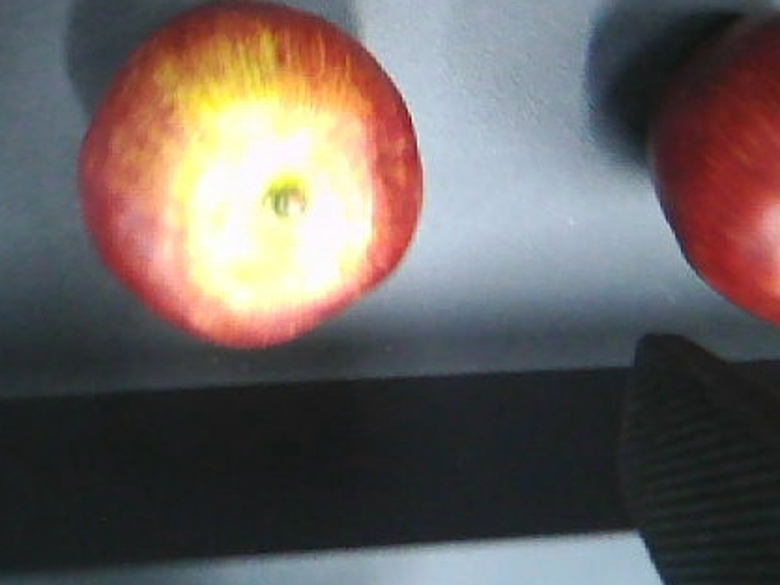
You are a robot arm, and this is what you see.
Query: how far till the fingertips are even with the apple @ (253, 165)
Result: Around 57 mm to go.
